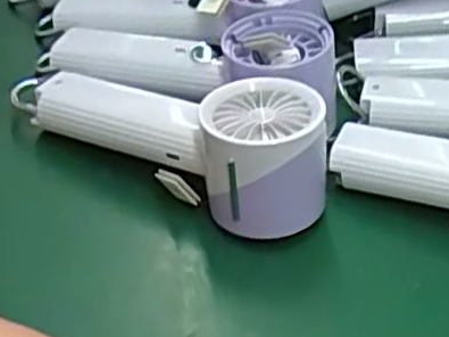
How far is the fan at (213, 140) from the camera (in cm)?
40.2
